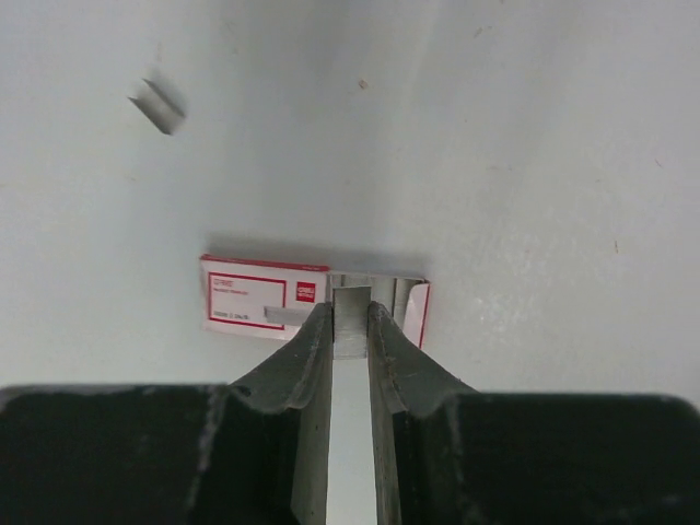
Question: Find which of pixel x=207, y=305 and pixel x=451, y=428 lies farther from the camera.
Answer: pixel x=207, y=305

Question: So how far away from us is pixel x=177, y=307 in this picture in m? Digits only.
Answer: 0.240

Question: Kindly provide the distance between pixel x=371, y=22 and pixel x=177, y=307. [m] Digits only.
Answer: 0.179

